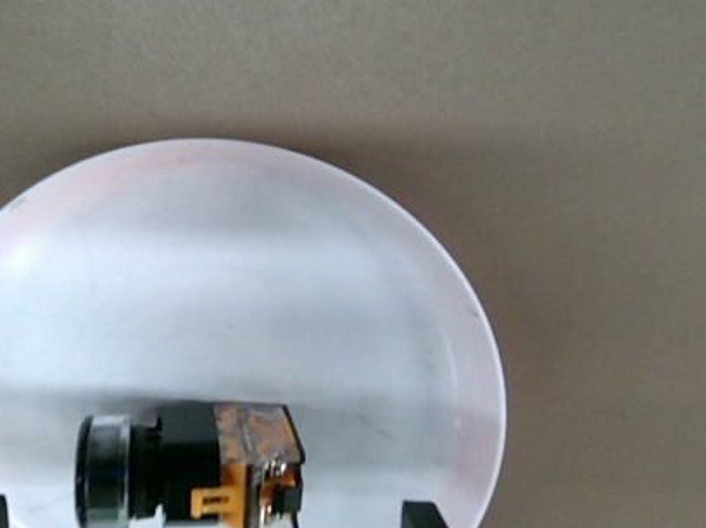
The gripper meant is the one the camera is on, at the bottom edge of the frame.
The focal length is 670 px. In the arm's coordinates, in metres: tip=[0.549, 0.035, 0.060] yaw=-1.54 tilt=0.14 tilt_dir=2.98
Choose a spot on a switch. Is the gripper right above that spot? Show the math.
Switch: pixel (190, 471)
Where the gripper would land: (219, 450)
Offset right in the image ≈ -0.008 m
Offset up in the image ≈ -0.005 m
Image right, in the arm's axes = (cos(yaw), sin(yaw)) = (cos(-1.54), sin(-1.54)) = (0.031, -1.000)
Image up, in the arm's axes = (-sin(yaw), cos(yaw)) = (1.000, 0.031)
Move = offset right · image right + offset up · image up = -0.008 · (0.031, -1.000) + (-0.005) · (1.000, 0.031) = (-0.005, 0.008) m
New position = tip + move = (0.549, 0.035) + (-0.005, 0.008) = (0.544, 0.043) m
Distance to move = √((-0.005)² + 0.008²) = 0.009 m
Lined up (within 0.02 m)? 0.009 < 0.02, so yes
